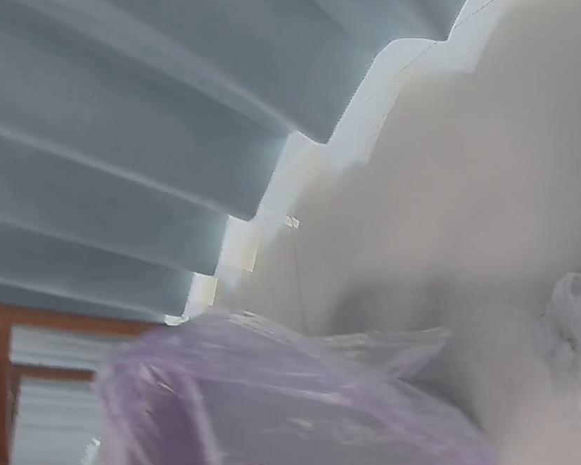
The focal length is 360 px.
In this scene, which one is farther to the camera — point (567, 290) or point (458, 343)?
point (458, 343)

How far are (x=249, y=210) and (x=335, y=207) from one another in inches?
7.37

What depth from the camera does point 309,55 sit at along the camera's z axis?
47.9 cm

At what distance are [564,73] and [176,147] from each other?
19.96 inches

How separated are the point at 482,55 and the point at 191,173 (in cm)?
43.3

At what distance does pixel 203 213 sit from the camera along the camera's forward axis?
73.0 cm

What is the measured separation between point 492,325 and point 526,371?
0.052m

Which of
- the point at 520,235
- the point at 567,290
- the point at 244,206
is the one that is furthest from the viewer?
the point at 244,206

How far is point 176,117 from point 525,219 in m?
0.488

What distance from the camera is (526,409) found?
21.9cm

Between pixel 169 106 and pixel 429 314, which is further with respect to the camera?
pixel 169 106

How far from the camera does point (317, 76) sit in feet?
1.617

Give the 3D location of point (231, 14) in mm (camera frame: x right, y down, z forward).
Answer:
(-83, -251, 425)

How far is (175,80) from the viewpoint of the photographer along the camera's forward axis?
1.775ft

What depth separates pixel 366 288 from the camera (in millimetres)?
414

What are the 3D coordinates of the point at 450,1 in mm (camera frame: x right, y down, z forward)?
(166, -287, 383)

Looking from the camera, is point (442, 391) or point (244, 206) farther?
point (244, 206)

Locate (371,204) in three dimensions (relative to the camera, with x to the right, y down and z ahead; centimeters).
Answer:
(9.7, -3.6, 44.8)

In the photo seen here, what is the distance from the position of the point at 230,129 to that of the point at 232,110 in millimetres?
28

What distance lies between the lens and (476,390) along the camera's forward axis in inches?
10.33

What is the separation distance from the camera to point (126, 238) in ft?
2.169

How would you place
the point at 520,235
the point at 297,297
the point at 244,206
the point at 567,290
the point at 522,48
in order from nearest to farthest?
the point at 567,290 → the point at 520,235 → the point at 522,48 → the point at 297,297 → the point at 244,206

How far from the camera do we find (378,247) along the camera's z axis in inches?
16.43
